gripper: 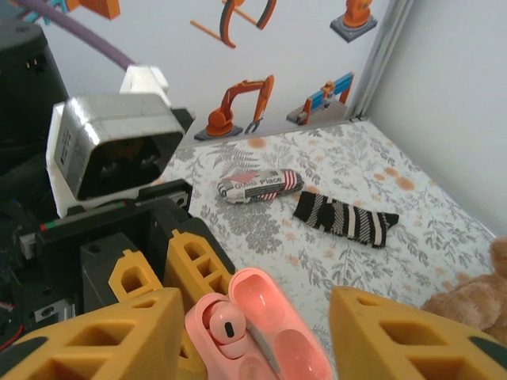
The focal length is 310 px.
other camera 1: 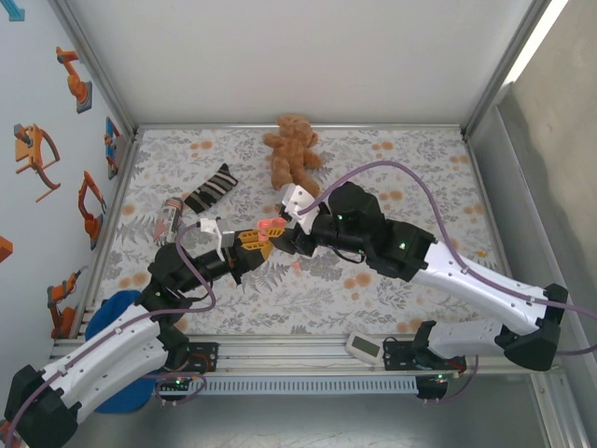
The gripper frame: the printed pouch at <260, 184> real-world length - 0.16 m
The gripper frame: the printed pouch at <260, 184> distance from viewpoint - 0.57 m
